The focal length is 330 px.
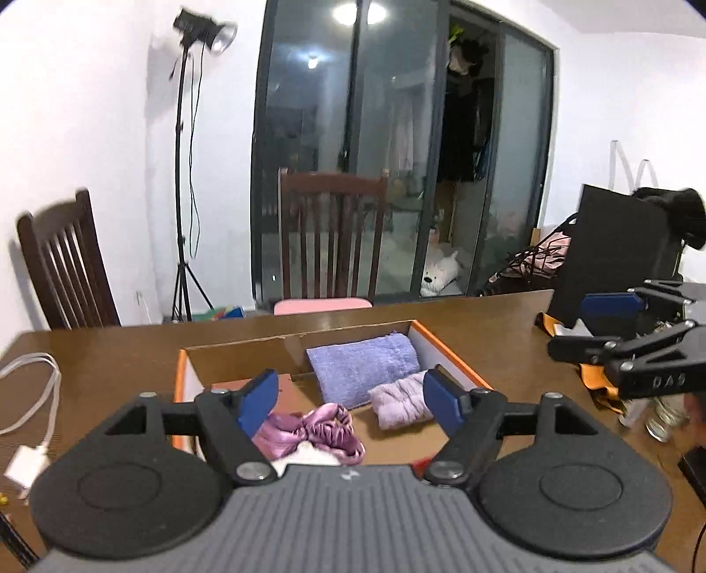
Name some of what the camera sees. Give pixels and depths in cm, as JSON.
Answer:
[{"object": "lilac fleece roll", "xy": [404, 399], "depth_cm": 36.8}, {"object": "cardboard box", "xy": [450, 355], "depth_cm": 39.5}, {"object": "table", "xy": [110, 357], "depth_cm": 41.7}, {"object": "folded purple towel", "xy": [364, 368], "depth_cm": 41.1}]

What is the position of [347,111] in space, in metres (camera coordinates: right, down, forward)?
(-0.029, -1.094, 1.739)

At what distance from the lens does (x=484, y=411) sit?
3.39 inches

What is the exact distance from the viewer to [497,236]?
2470 millimetres

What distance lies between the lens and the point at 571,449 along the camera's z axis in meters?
0.057

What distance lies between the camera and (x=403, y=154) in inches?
77.89

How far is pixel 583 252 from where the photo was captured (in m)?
0.576

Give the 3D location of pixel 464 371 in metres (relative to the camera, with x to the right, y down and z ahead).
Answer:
(0.135, 0.091, 0.373)

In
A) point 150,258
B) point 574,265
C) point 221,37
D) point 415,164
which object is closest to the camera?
point 574,265

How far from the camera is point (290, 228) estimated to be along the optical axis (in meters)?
1.153

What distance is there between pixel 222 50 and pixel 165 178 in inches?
28.47

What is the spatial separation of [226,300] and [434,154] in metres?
1.616

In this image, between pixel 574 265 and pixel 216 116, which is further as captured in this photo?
pixel 216 116

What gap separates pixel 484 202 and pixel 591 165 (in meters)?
1.084

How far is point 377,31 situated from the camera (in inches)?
60.85

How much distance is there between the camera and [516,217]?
2443 mm

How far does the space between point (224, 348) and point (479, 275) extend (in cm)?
251.3

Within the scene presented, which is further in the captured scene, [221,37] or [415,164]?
[415,164]
